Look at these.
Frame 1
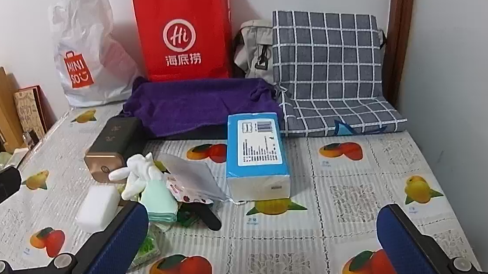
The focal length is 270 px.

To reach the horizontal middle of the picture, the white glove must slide right.
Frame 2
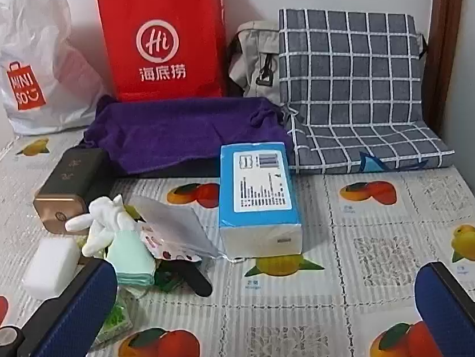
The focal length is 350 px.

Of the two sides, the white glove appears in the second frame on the left.
